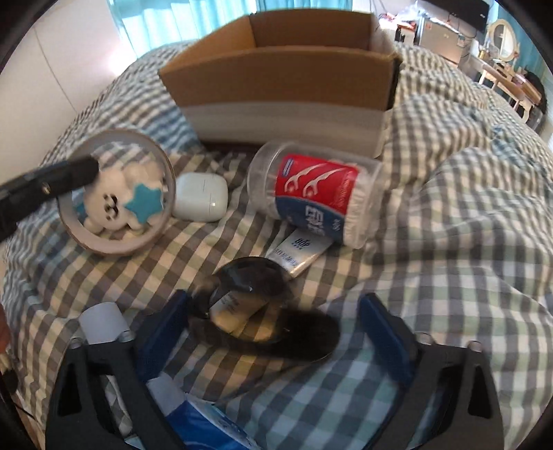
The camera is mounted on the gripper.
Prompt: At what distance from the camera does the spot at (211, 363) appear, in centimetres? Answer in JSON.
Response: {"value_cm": 11}

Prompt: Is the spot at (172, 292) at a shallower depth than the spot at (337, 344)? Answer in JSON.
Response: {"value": false}

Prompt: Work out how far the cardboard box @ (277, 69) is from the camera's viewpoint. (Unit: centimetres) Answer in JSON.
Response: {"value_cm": 11}

